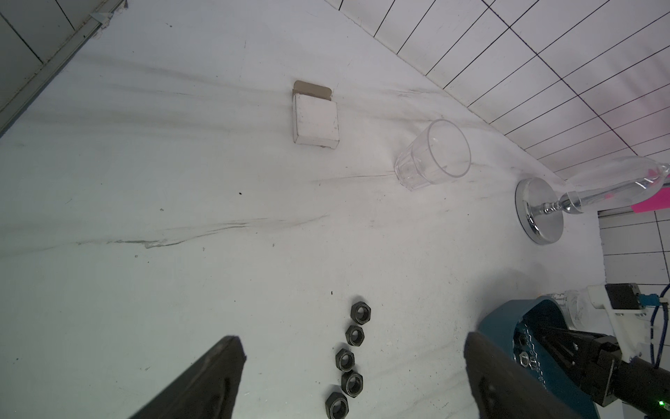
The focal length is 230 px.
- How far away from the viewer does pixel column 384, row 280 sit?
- It's 13.5 inches away.
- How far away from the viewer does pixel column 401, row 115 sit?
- It's 16.9 inches away.
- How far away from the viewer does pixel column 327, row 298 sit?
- It's 11.8 inches away.
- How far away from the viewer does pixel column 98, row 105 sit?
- It's 9.5 inches away.
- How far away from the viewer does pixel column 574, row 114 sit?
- It's 19.4 inches away.
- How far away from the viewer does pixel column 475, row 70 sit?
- It's 18.5 inches away.
